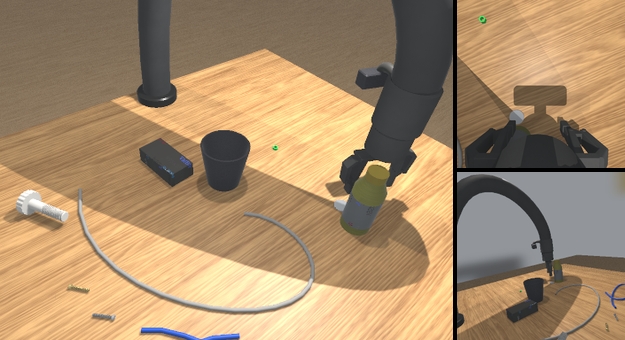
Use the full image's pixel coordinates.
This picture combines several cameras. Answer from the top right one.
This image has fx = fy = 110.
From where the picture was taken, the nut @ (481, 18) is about 18.0 centimetres away.
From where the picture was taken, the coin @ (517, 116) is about 18.8 centimetres away.
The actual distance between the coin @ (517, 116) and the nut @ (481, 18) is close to 17.8 centimetres.
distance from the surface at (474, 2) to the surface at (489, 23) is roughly 4.2 centimetres
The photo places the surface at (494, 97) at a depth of 18.8 centimetres.
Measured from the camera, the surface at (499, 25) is 18.3 centimetres away.
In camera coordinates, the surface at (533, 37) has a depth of 18.5 centimetres.
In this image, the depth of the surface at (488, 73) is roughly 18.6 centimetres.
